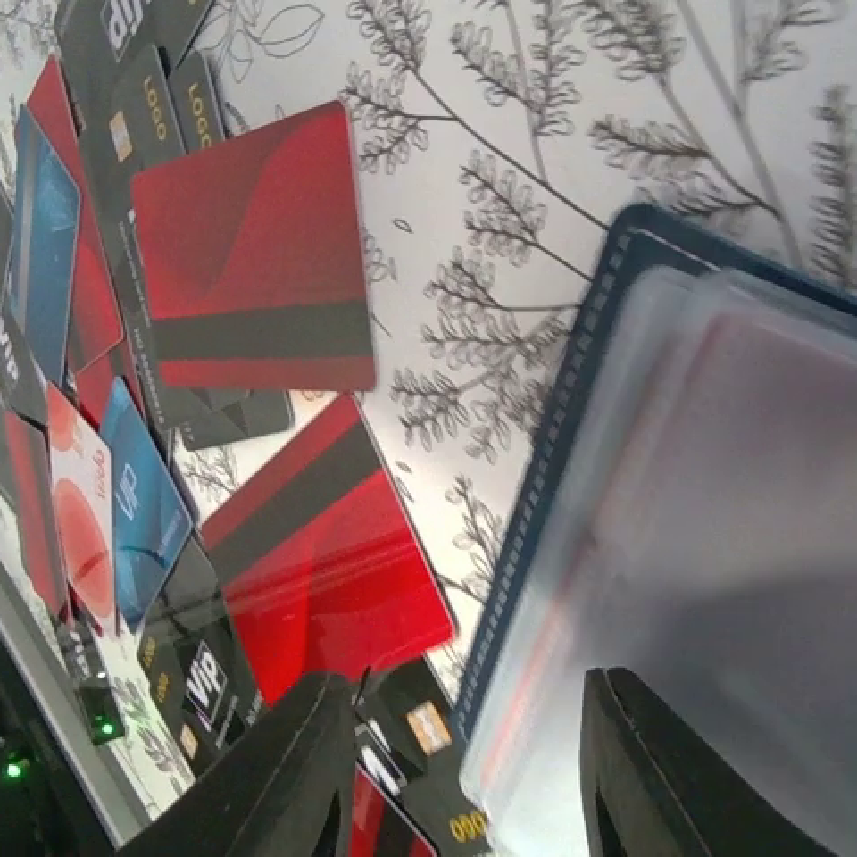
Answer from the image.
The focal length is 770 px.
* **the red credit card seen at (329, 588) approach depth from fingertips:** 7 cm.
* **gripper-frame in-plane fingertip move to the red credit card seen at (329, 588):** 3 cm to the left, 3 cm down.
